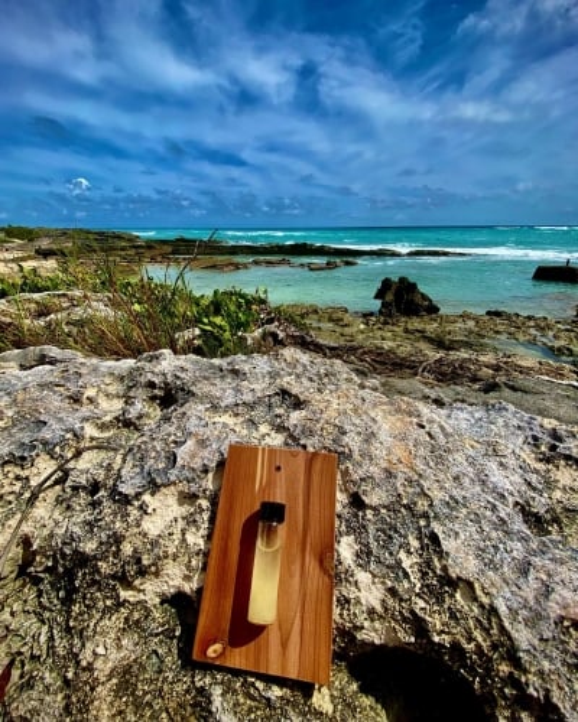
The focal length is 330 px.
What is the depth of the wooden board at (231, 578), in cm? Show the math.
Opposite edges: (296, 448), (259, 673)
True span ≈ 18.5 cm
Apparent span = sqrt((296 - 259)^2 + (673 - 448)^2) = 228 px
Depth = focal length * true span / apparent span = 330 * 18.5 / 228 = 26.8 cm
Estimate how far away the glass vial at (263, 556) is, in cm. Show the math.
Opposite edges: (272, 502), (260, 626)
True span ≈ 9.6 cm
Apparent span = sqrt((272 - 260)^2 + (626 - 502)^2) = 125 px
Depth = focal length * true span / apparent span = 330 * 9.6 / 125 = 25.3 cm
